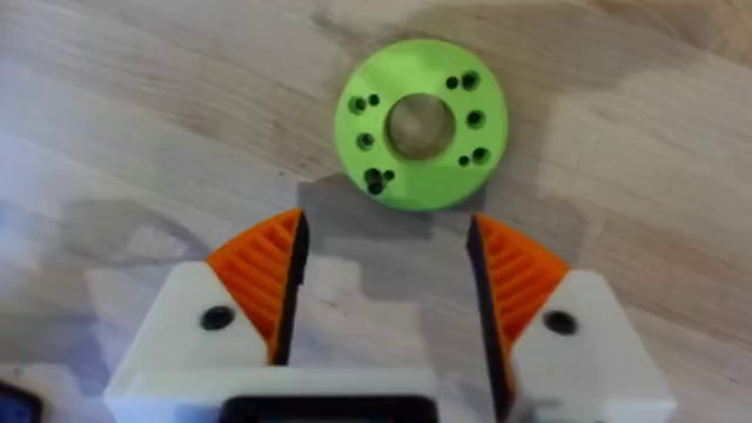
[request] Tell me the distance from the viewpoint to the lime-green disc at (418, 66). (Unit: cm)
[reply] Roughly 21.4 cm.
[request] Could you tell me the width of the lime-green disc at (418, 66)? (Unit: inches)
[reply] 3.5 in wide.
